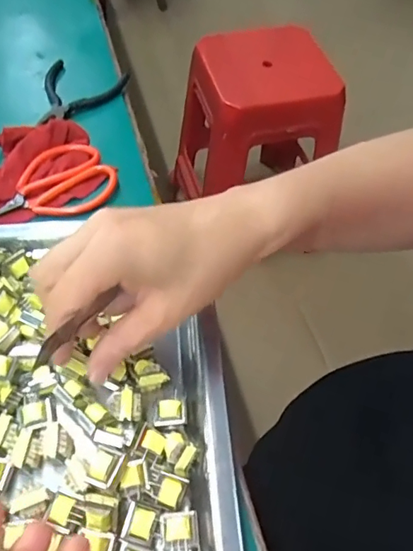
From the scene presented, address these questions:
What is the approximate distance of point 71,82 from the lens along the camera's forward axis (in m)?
0.527

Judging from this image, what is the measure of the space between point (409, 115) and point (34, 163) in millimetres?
1573

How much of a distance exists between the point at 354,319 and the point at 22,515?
128.4 centimetres

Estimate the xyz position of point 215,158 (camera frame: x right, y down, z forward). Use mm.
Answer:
(18, -240, 1009)

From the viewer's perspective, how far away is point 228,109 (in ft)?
3.011

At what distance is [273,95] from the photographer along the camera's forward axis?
100.9cm

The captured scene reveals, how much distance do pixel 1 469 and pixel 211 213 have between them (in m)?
0.181

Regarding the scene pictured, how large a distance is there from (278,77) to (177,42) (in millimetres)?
978

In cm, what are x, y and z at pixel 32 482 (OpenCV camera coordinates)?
(-9.8, 11.7, 27.8)

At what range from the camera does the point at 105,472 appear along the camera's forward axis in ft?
0.842

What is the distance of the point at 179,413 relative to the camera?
0.962 feet

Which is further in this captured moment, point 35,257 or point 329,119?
point 329,119

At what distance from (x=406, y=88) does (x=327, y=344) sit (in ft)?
2.865

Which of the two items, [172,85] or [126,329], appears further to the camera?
[172,85]

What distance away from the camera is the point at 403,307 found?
1369mm

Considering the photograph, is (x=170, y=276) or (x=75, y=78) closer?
(x=170, y=276)

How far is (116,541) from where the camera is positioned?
0.831 ft

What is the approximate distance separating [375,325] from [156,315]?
1.279 meters

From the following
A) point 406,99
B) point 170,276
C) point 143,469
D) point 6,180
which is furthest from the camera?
point 406,99

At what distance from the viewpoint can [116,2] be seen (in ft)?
6.167

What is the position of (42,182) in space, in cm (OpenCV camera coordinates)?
(-13.4, -7.6, 40.0)

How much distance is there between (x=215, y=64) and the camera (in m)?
0.988

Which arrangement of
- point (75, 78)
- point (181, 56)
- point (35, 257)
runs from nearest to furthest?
point (35, 257) < point (75, 78) < point (181, 56)
